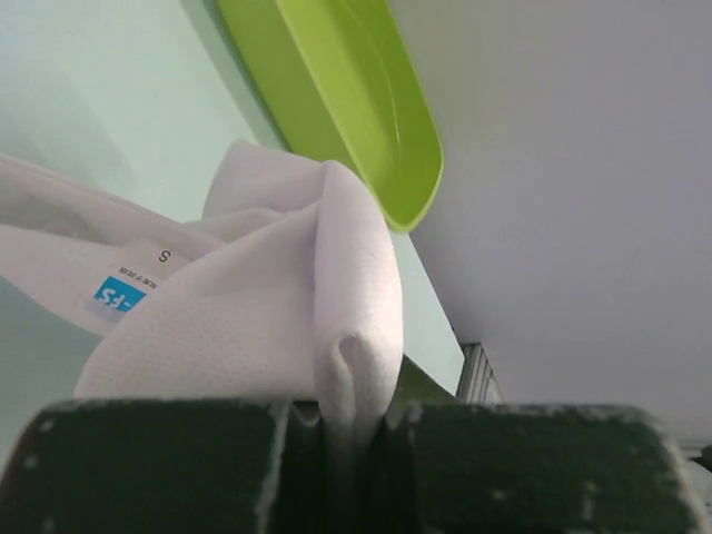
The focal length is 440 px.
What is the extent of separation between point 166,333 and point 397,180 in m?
0.566

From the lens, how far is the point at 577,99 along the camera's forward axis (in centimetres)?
57.4

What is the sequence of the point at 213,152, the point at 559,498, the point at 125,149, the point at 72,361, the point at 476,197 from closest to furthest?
the point at 559,498 < the point at 72,361 < the point at 125,149 < the point at 213,152 < the point at 476,197

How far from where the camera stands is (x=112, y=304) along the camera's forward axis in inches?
6.66

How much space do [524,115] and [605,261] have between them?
266mm

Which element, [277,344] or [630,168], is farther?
[630,168]

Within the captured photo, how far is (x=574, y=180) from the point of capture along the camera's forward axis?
63.3cm

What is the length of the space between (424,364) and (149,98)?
1.596ft

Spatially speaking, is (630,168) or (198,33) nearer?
(198,33)

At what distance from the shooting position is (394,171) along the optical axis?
25.40 inches

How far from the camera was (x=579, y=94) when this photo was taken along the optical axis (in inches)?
22.45

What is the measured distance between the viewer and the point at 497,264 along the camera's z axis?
757 millimetres

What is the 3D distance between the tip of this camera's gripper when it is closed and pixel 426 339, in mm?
535

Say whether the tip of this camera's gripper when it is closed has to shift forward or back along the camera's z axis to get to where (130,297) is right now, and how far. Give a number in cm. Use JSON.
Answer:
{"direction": "forward", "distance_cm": 2.1}

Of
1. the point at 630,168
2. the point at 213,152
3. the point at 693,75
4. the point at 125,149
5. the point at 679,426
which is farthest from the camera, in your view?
the point at 679,426

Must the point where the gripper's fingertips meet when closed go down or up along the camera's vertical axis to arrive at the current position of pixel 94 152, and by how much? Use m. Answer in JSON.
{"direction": "up", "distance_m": 0.097}

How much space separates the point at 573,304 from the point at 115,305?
0.740m

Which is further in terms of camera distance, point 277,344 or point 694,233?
point 694,233

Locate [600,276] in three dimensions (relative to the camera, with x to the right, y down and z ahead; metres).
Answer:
(0.387, 0.010, 0.696)

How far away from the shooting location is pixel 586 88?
564 millimetres

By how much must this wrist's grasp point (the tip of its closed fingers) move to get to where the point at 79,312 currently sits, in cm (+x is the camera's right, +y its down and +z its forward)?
(-10.8, -0.1, 1.9)

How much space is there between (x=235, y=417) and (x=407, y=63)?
2.177ft

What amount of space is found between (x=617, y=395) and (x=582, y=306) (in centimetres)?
22.2

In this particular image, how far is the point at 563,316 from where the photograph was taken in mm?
765

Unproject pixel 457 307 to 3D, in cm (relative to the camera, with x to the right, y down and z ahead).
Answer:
(18.9, 7.1, 83.9)

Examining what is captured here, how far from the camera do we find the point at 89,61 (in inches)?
11.77

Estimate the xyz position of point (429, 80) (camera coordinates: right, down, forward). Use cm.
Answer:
(10.2, -27.6, 62.9)
